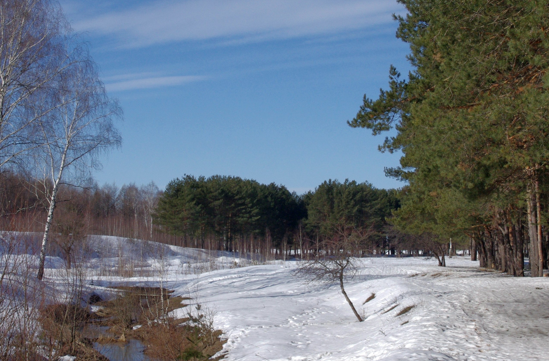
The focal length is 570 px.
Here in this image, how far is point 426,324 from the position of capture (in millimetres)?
13431

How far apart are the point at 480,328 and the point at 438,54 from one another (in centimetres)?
680

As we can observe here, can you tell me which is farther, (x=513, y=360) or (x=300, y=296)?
(x=300, y=296)

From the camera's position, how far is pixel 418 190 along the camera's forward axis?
62.9 ft

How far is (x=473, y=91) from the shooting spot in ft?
41.7

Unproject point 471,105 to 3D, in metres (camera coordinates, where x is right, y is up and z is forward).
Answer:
(4.44, 1.70, 13.13)

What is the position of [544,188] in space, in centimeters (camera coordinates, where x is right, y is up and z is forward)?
(758, -21, 1656)

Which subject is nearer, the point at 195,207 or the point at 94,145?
the point at 94,145

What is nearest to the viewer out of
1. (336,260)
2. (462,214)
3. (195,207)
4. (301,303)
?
(336,260)

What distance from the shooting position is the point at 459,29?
12119 millimetres

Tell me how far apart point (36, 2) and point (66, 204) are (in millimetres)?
11385

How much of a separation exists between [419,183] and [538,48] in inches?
272

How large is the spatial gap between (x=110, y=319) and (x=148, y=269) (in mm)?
13170

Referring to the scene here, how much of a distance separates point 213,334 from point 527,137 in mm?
9346

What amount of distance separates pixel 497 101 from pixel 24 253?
30.3ft

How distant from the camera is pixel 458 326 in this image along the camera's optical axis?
13.0m

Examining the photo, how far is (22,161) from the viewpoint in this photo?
67.8ft

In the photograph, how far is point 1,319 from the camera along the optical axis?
7210 millimetres

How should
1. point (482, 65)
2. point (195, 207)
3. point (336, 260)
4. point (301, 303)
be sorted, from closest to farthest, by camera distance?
point (482, 65) → point (336, 260) → point (301, 303) → point (195, 207)

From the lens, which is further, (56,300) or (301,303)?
(301,303)

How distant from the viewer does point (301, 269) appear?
1599 centimetres

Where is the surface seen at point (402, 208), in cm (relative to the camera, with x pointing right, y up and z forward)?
(586, -126, 2664)

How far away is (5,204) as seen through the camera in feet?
70.6
